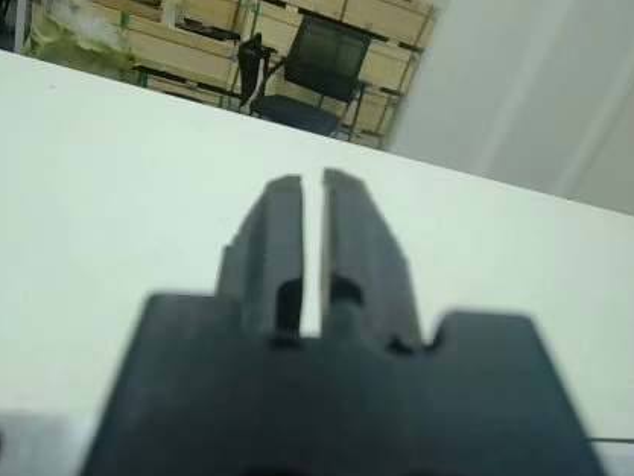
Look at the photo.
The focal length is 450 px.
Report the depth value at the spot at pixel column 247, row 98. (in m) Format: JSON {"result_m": 2.48}
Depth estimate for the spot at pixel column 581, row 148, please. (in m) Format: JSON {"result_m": 2.91}
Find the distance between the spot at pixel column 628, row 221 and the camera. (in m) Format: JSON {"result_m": 0.82}
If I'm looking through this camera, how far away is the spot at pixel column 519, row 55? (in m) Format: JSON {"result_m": 2.65}
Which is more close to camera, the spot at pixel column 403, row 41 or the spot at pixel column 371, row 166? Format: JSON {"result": "spot at pixel column 371, row 166"}
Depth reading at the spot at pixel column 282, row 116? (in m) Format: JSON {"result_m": 2.34}
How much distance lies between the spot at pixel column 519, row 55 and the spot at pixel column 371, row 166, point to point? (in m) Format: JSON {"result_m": 2.53}
